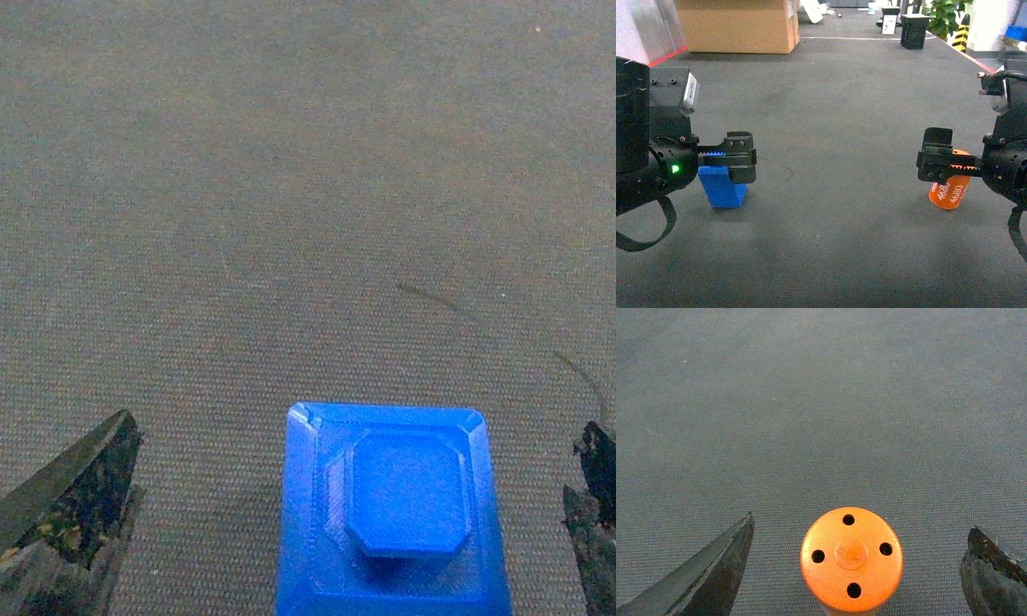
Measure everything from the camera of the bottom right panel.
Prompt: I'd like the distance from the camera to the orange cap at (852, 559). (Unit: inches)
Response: 4.2 in

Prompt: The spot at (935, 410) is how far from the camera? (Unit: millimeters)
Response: 285 mm

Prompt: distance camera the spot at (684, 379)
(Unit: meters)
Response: 0.361 m

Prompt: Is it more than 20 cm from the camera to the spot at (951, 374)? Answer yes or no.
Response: yes

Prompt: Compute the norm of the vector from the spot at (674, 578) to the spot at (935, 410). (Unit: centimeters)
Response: 28.6 cm

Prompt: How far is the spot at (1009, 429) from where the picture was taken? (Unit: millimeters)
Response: 258 mm

